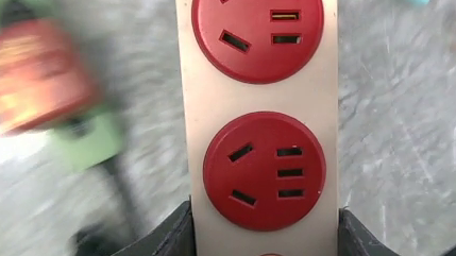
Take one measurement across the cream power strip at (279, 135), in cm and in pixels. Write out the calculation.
Actual span ≈ 4.3 cm
Edge pixels: (187, 136), (336, 135)
Span in pixels = sqrt((336 - 187)^2 + (136 - 135)^2) = 149 px
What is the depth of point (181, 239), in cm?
11.0
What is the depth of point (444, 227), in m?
0.451
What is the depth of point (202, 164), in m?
0.120
